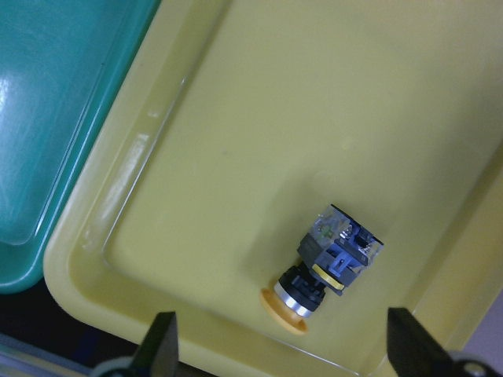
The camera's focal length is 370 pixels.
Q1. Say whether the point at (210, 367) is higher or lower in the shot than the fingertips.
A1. lower

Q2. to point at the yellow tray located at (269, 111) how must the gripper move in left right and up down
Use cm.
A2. left by 0.2 centimetres, then up by 9.7 centimetres

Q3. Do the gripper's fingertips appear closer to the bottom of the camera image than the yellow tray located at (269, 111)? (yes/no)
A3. yes

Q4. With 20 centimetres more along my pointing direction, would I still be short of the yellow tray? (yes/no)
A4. no

